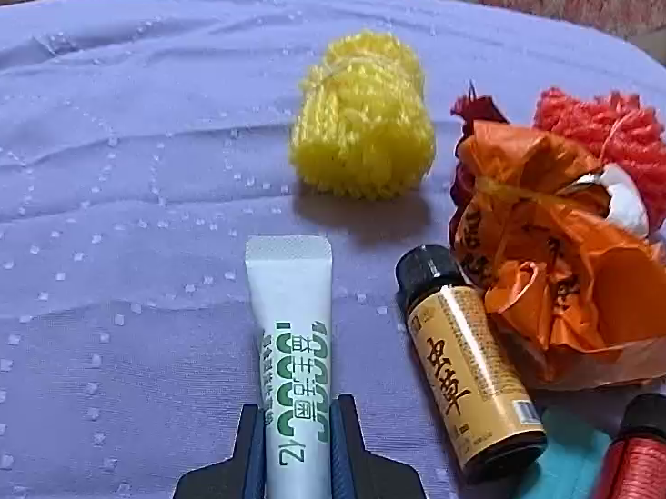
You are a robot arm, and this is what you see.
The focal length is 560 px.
In standard image coordinates, is the x value of the red bottle at (x=635, y=483) less than half the image width?
no
After a top-bottom mirror of this image, would the gold bottle at (x=471, y=374) sit in the left or right half?
right
Which side of the gold bottle at (x=471, y=374) would I tap, left or right as seen in the image, to move it closer to the red bottle at (x=635, y=483)?
left
Would the centre of the photo get closer to the orange bag at (x=562, y=274) if the orange bag at (x=562, y=274) were nudged slightly rightward?
no
If the orange bag at (x=562, y=274) swapped spots with whatever lies at the centre of the frame, would the centre item head left or right?
right
